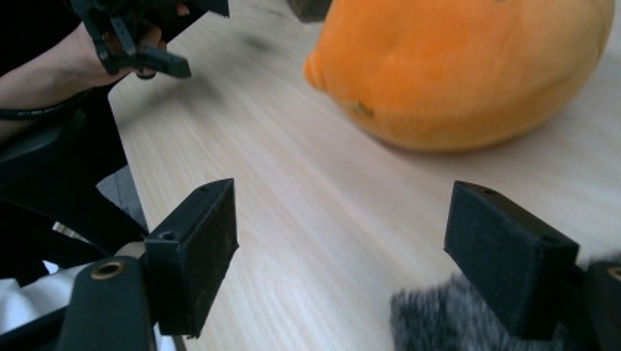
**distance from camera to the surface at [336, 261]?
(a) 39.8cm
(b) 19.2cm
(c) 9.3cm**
b

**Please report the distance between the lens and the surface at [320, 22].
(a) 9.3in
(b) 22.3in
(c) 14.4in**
c

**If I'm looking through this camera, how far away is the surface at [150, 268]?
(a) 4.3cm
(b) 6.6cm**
b

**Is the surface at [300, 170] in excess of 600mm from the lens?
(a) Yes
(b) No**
b

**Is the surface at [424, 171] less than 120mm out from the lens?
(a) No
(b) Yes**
a

